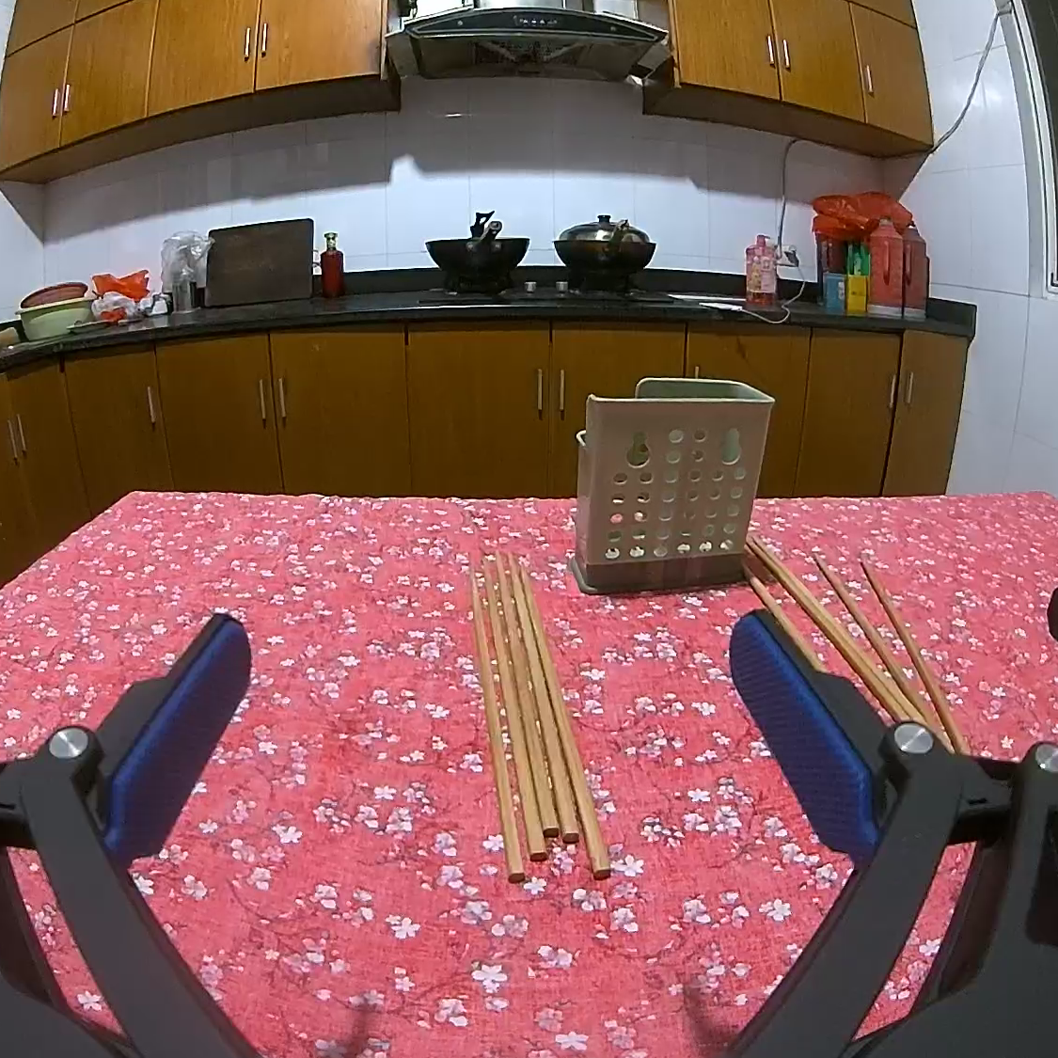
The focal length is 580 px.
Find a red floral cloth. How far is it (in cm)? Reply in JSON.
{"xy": [331, 883], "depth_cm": 18.0}
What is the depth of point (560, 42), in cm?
143.9
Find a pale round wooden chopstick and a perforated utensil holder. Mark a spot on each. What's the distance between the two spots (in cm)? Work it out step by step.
Pale round wooden chopstick: pixel (482, 658), depth ≈ 33.0 cm
Perforated utensil holder: pixel (671, 459), depth ≈ 37.5 cm
Offset in the image plane ≈ 17.2 cm
Depth offset = 37.5 - 33.0 = 4.5 cm
Straight-line distance = √(offset in the image plane² + depth offset²) = √(17.2² + 4.5²) = 17.8 cm
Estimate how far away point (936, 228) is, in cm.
159.8
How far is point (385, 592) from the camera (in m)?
0.407
